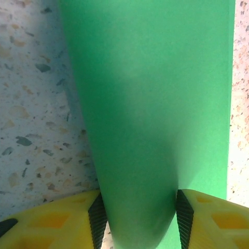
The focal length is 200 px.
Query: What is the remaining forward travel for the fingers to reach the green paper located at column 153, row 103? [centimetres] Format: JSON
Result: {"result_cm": 0.7}
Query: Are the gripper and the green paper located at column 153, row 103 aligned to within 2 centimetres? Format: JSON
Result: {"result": false}
